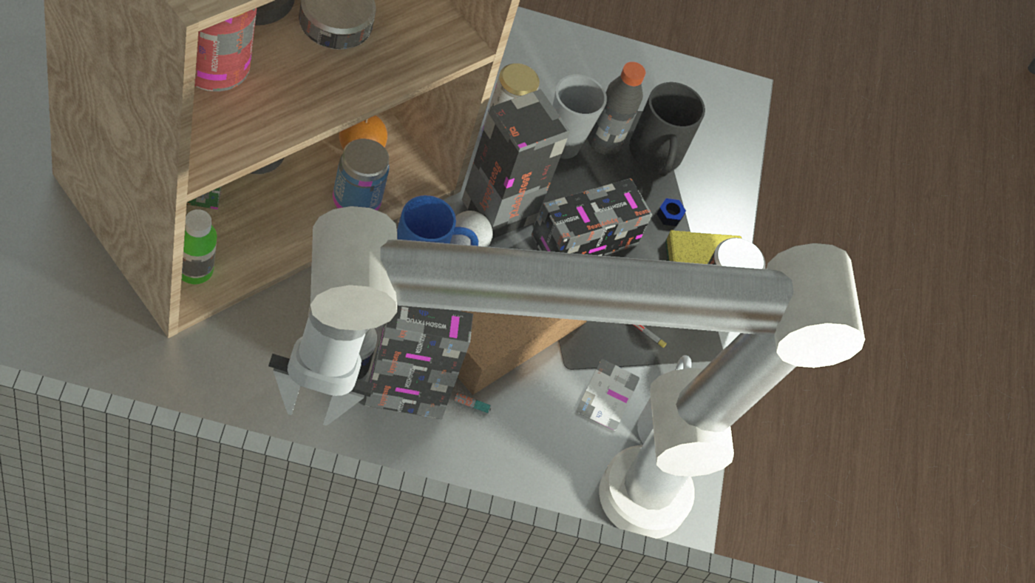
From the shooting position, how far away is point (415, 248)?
5.194 feet

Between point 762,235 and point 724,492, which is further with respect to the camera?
point 762,235

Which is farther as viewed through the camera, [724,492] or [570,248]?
[724,492]

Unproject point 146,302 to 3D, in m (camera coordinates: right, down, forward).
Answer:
(-0.443, 0.013, 1.952)

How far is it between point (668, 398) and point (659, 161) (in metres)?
0.517

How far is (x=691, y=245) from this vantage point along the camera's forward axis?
2.146 m

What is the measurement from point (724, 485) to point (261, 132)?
1.361 meters

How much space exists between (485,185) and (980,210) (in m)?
1.601

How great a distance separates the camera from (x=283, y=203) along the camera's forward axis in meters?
2.064

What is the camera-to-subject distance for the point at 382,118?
2169mm

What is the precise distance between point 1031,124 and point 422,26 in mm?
1989

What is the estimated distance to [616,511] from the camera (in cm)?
191.2

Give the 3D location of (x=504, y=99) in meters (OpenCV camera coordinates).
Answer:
(-0.017, -0.246, 2.097)

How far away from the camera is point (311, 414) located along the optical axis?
1.930 meters

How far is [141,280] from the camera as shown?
1927 millimetres

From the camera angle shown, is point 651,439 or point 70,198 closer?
point 651,439

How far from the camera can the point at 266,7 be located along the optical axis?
183.9 cm
